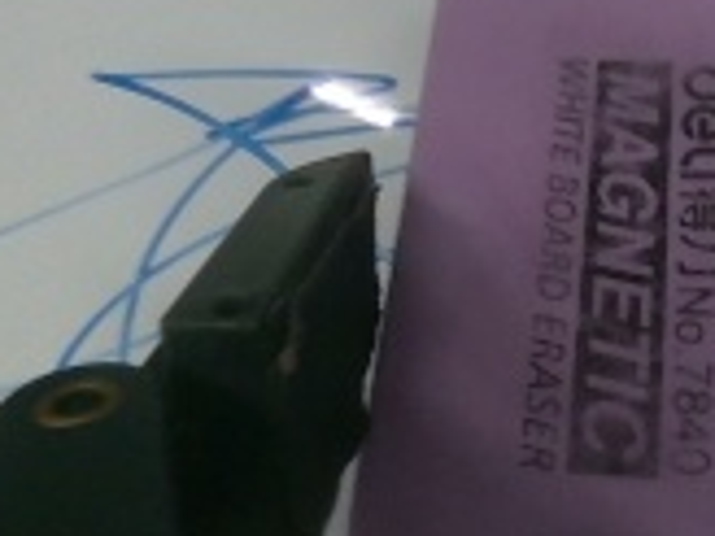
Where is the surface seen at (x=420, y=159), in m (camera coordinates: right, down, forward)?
(0.006, -0.011, 0.093)

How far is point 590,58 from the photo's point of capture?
3.59 inches

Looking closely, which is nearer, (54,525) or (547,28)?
(54,525)

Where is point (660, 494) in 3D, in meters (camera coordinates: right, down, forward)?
(0.025, 0.019, 0.077)

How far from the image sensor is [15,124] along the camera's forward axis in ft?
0.547

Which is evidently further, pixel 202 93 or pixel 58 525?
pixel 202 93

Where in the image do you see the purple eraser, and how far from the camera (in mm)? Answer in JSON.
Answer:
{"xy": [629, 289], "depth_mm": 83}

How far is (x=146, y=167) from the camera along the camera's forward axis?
0.510ft

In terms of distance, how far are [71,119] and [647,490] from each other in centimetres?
11.9

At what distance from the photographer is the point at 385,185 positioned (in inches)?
5.39

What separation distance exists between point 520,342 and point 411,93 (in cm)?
7.0

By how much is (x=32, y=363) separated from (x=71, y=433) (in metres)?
0.086

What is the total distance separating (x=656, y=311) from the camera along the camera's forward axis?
8.1 centimetres

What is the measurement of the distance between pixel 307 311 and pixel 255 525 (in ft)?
0.056

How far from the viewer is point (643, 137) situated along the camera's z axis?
0.285ft

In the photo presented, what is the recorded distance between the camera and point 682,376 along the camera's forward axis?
79 millimetres

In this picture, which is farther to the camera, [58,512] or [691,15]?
[691,15]

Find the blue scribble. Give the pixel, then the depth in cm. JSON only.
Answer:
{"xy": [146, 276], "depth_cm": 14.7}

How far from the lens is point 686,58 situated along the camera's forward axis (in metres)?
0.088
